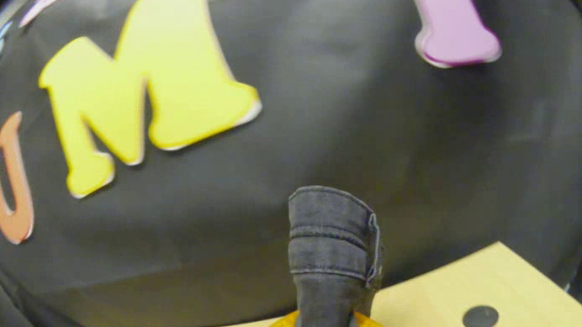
### Estimate depth: the surface at <224, 21>.
Seen from the camera, the surface at <224, 21> lies at a depth of 11.6 inches.

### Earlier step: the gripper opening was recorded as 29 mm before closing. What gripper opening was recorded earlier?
29 mm

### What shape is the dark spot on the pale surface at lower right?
Round, like a disc

### From where this photo was taken, how far away is the jeans located at <331, 240>?
From the viewpoint of this photo, the jeans located at <331, 240> are 5.1 inches away.

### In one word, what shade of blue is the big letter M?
Yellow

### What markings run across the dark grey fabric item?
Stitched seams

